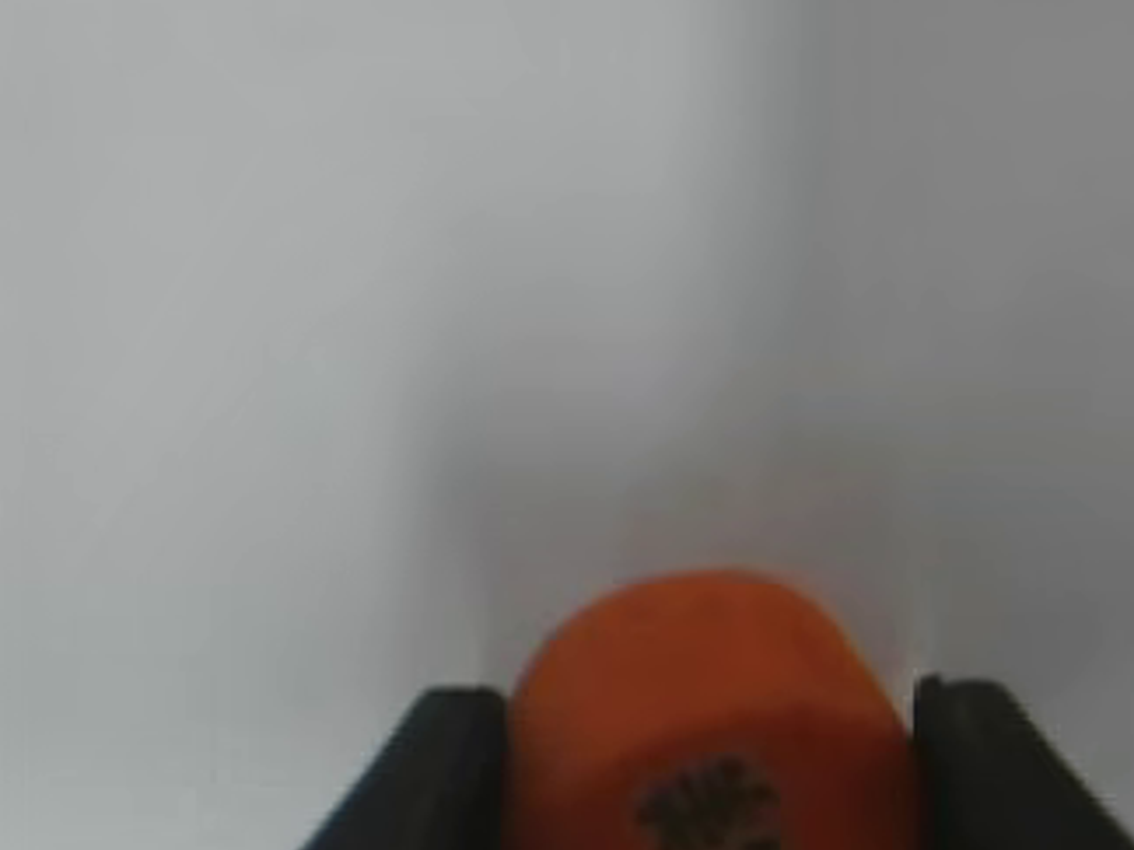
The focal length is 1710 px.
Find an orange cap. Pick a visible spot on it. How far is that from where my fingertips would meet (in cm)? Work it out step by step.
Where the fingertips would meet: at (715, 822), depth ≈ 12.1 cm
Orange cap: at (712, 788), depth ≈ 10.3 cm
Ahead = object depth − fingertip depth = 10.3 − 12.1 = -1.8 cm
Right of the fingertips ≈ 0.0 cm
Down from the fingertips ≈ -0.6 cm
Distance = √(ahead² + right² + down²) = √((-1.8)² + 0.0² + (-0.6)²) = 1.9 cm
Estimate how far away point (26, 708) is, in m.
0.135
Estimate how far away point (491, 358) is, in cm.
12.8
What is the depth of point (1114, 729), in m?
0.128
